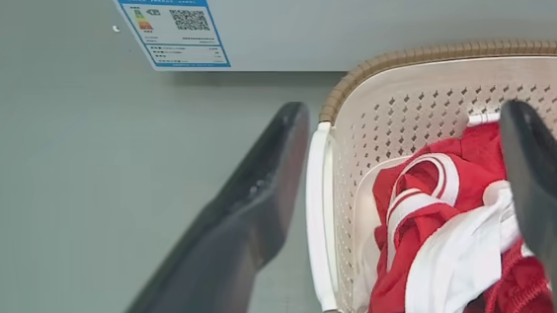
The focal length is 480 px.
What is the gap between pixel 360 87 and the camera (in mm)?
336

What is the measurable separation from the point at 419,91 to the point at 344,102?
0.239 ft

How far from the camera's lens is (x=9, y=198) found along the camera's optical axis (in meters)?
0.497

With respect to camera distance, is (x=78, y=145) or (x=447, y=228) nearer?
(x=447, y=228)

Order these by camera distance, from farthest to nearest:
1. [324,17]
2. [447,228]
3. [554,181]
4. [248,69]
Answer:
1. [248,69]
2. [324,17]
3. [447,228]
4. [554,181]

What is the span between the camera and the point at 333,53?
448 millimetres

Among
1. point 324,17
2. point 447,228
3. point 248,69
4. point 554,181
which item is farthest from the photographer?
point 248,69

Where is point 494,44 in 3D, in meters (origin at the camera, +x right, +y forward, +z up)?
(0.157, 0.328, 0.081)

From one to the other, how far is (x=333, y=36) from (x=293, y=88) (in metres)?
0.105

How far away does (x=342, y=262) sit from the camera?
324 mm

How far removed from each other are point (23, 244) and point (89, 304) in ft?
0.272

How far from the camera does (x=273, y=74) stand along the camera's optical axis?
1.737 feet

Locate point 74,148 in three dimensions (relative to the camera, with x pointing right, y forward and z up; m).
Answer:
(-0.185, 0.513, 0.009)

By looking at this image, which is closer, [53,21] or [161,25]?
[161,25]

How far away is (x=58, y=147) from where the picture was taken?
0.516m

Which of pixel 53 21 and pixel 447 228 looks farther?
pixel 53 21

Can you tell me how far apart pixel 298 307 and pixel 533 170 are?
37.2 cm

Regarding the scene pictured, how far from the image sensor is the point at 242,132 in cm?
50.5

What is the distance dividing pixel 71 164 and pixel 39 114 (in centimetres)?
6.9

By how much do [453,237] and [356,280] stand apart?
0.259ft

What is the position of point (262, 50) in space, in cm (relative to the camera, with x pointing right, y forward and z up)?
(-1.4, 45.9, 9.7)

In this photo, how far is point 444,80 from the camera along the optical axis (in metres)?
0.356

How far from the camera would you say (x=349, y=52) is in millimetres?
441
